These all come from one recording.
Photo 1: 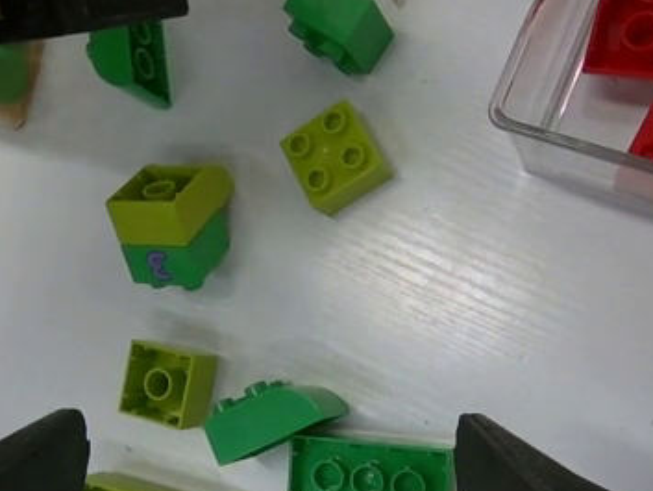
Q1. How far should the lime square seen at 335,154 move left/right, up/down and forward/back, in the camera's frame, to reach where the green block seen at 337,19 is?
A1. 0.0 centimetres to the right, then 4.7 centimetres up, then 1.2 centimetres back

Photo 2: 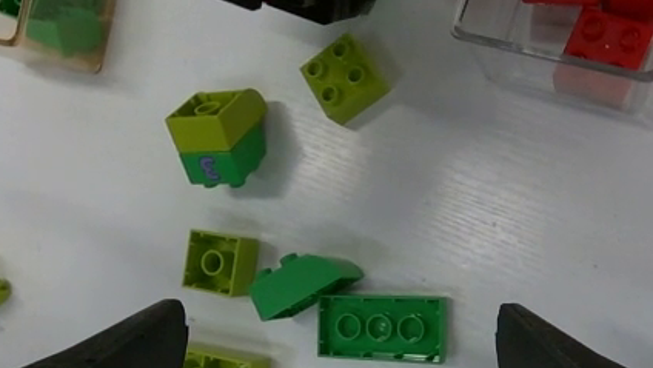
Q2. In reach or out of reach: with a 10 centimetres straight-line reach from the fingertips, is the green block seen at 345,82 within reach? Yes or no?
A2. no

